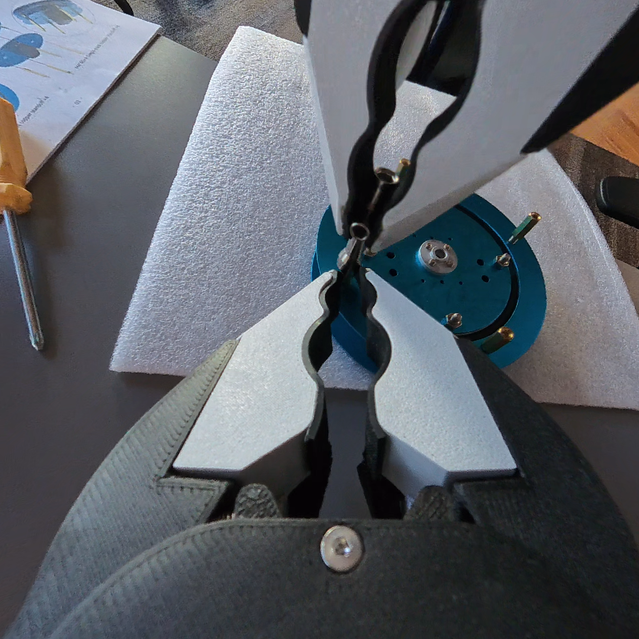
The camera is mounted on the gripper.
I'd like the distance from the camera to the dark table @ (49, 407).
About 15.0 cm from the camera.
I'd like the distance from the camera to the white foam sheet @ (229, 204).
About 19.8 cm from the camera.
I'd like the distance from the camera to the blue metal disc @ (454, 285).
About 16.4 cm from the camera.
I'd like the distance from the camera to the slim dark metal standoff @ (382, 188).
About 11.4 cm from the camera.
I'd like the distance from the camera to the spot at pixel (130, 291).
About 17.5 cm from the camera.
